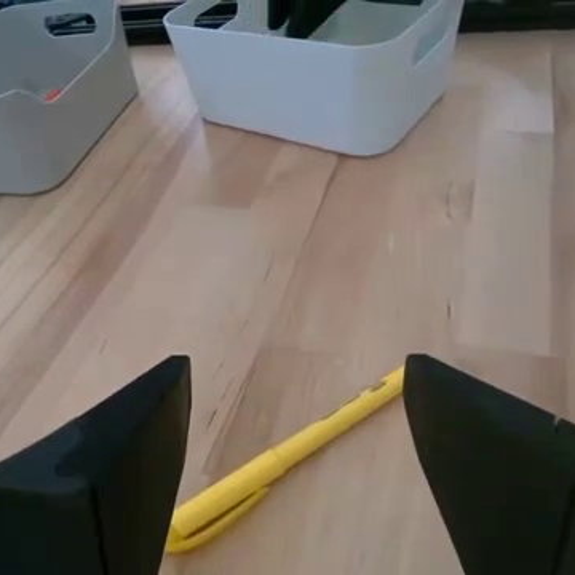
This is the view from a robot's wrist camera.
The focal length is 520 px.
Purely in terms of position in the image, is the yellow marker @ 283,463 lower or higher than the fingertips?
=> lower
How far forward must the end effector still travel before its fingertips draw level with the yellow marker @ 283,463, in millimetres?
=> 80 millimetres
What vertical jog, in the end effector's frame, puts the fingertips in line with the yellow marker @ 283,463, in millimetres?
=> 83 millimetres down
